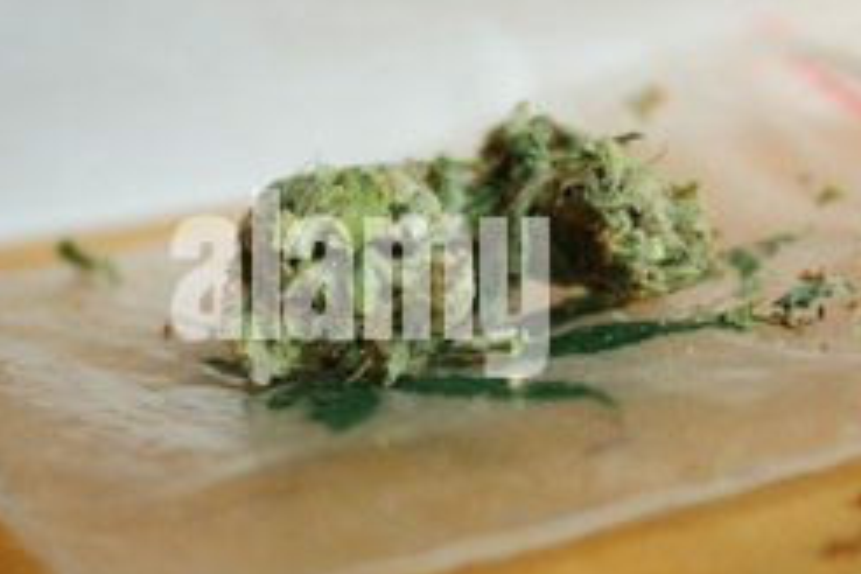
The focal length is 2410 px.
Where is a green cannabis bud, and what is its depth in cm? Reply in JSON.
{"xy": [428, 253], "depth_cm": 11.2}
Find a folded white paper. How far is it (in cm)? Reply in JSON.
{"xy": [456, 8], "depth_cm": 15.4}
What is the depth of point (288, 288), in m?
0.11
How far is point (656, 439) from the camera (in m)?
0.11
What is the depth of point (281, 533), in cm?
10.3
